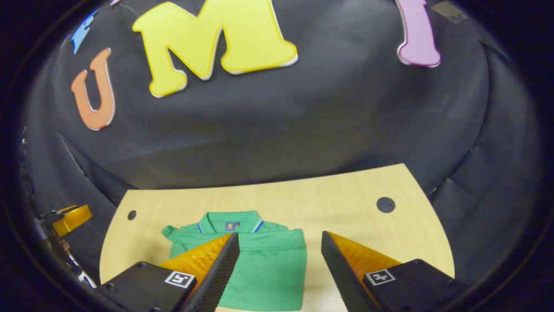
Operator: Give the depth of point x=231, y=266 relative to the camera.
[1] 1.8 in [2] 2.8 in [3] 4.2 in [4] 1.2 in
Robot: 3
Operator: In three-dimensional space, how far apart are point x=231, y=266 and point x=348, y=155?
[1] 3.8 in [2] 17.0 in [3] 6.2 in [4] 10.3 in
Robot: 2
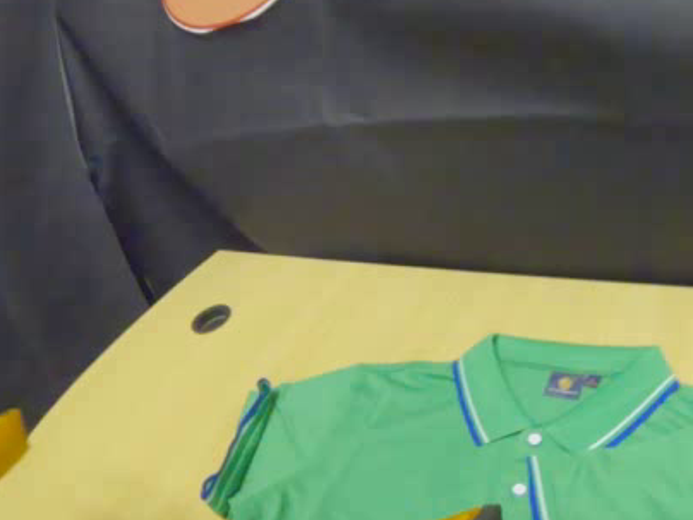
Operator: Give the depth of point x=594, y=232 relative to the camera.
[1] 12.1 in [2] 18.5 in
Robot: 2
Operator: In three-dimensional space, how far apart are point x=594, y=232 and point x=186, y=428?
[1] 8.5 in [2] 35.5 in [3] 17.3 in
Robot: 3
